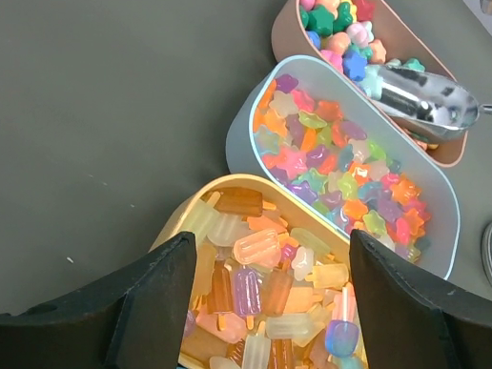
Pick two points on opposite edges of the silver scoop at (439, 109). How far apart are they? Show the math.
Physical size ≈ 5.3 cm
Endpoints: (426, 141), (452, 81)
Size in the image = √((452 - 426)² + (141 - 81)²) = 65 px
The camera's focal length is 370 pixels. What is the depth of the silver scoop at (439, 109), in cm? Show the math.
Depth = focal length · physical size / size in the image = 370 · 5.3 / 65 = 30.2 cm
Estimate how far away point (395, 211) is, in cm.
29.1
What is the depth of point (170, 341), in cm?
11.4
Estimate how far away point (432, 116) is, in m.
0.299
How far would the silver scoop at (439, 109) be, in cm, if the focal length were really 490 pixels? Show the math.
Depth = focal length · physical size / size in the image = 490 · 5.3 / 65 = 40.0 cm
